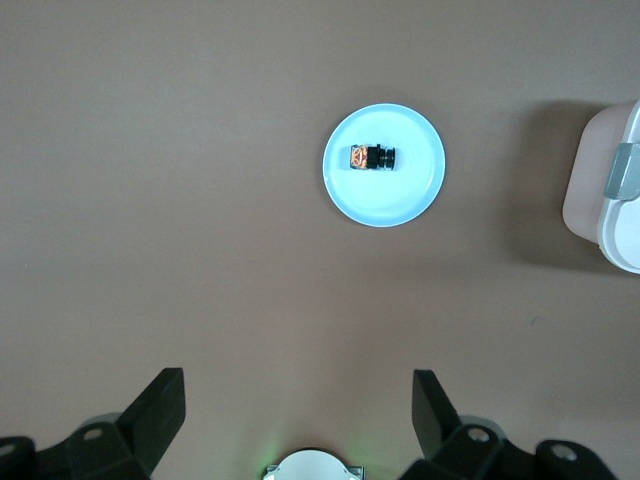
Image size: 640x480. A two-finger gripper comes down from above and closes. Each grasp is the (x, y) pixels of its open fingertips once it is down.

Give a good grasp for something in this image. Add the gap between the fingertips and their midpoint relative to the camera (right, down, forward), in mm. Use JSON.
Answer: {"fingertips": [[370, 175], [373, 138]], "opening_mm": 57, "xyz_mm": [75, -136, 602]}

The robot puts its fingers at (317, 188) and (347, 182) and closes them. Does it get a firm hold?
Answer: Yes

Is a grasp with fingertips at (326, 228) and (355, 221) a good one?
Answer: No

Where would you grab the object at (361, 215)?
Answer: [[394, 129], [403, 100]]

